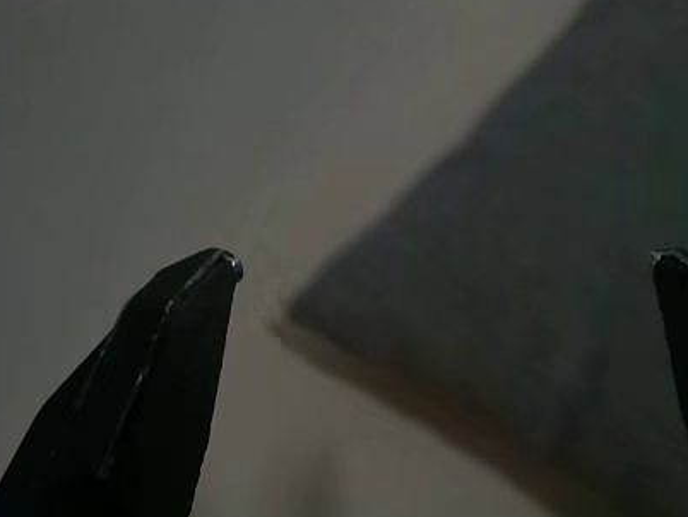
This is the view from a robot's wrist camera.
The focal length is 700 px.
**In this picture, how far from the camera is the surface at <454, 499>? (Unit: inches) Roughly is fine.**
13 inches

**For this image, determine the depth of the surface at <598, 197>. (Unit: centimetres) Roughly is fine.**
28 centimetres

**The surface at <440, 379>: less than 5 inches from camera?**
No

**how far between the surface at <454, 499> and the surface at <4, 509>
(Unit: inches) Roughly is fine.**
12 inches

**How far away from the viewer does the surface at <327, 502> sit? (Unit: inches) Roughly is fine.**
14 inches

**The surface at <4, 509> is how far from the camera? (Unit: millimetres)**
67 millimetres

